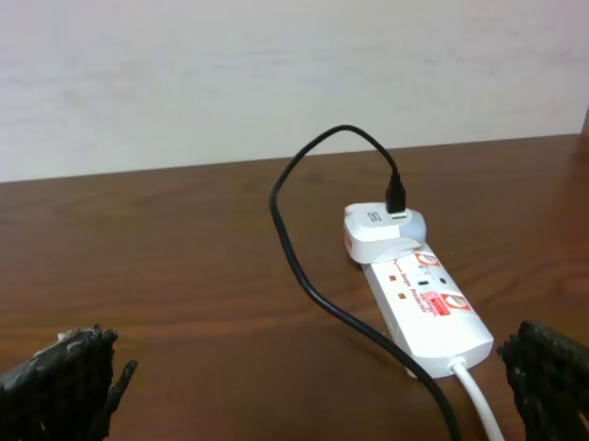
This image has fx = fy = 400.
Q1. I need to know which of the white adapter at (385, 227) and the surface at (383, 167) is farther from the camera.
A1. I'd go with the surface at (383, 167).

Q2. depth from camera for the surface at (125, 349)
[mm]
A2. Somewhere near 313mm.

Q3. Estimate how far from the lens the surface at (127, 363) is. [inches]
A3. Approximately 11.9in.

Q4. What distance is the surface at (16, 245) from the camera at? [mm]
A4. The camera is 449mm from the surface at (16, 245).

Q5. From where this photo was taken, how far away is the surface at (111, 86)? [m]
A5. 0.546m, roughly.

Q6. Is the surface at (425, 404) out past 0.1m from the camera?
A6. Yes

